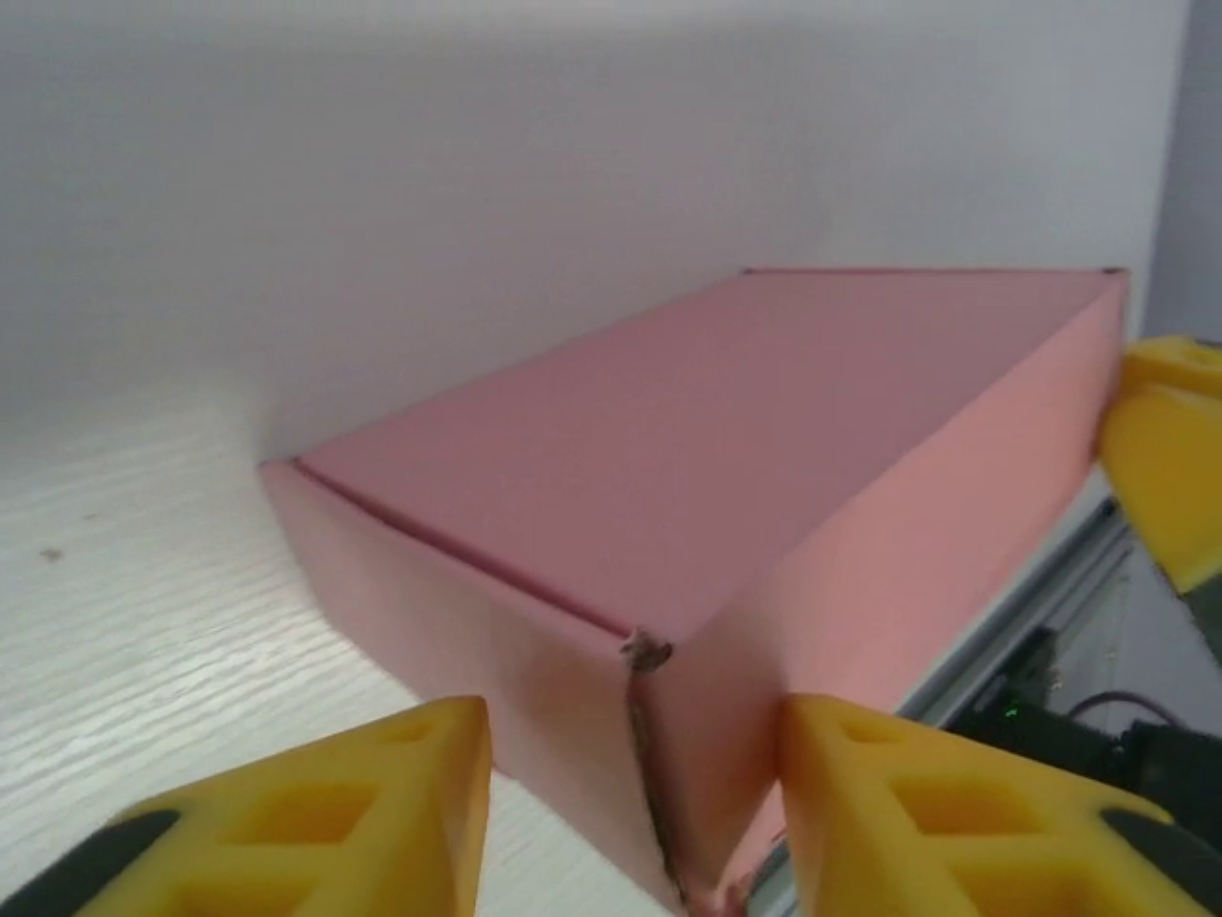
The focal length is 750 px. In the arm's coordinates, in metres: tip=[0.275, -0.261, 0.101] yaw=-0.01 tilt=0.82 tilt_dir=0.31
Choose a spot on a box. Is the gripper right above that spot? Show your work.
Box: at (764, 459)
Going straight down, the gripper lands at: (620, 736)
Error right in the image ~ 0.029 m
Error up in the image ~ 0.031 m
Image right, in the arm's axes = (cos(yaw), sin(yaw)) = (cos(-0.01), sin(-0.01)) = (1.000, -0.010)
Image up, in the arm's axes = (-sin(yaw), cos(yaw)) = (0.010, 1.000)
Move = error right * image right + error up * image up = 0.029 * (1.000, -0.010) + 0.031 * (0.010, 1.000) = (0.029, 0.031) m
Target = tip + move = (0.275, -0.261) + (0.029, 0.031) = (0.304, -0.230) m
Length of the move = sqrt(0.029**2 + 0.031**2) = 0.042 m
Lined up (within 0.02 m)? 0.042 >= 0.02, so no
